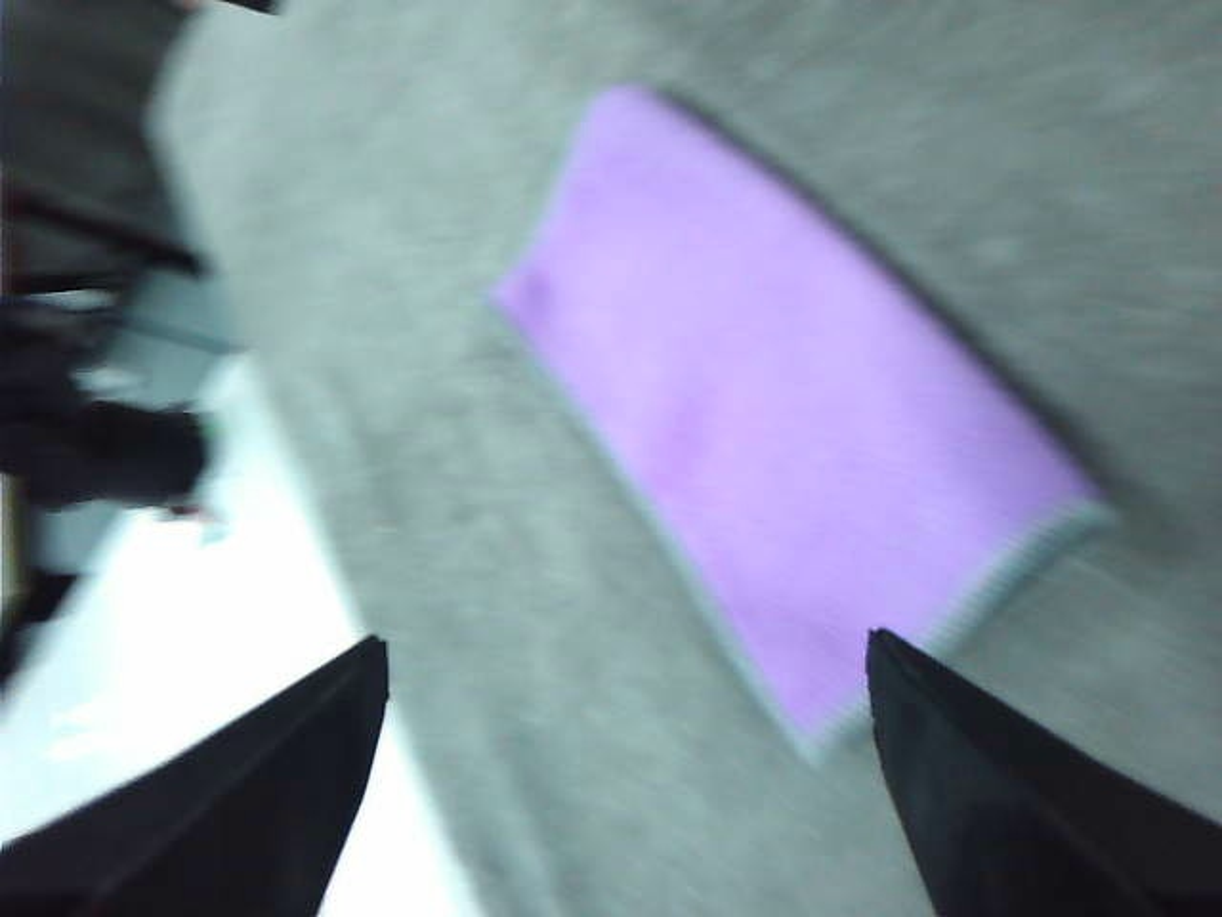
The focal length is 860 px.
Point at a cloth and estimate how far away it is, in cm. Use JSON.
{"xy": [842, 476], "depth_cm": 26.4}
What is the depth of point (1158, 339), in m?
0.23
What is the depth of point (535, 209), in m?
0.39
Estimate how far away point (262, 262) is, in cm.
54.9
